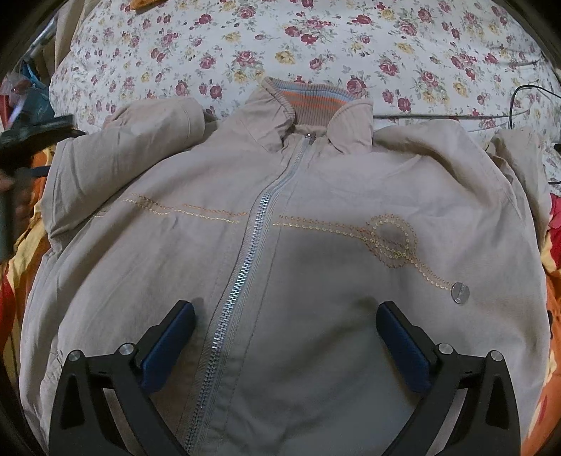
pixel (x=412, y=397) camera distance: 6.4 cm
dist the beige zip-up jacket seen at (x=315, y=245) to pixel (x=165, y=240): 9.9 cm
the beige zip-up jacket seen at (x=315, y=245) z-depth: 12.4 cm
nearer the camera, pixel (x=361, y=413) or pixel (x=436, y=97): Pixel (x=361, y=413)
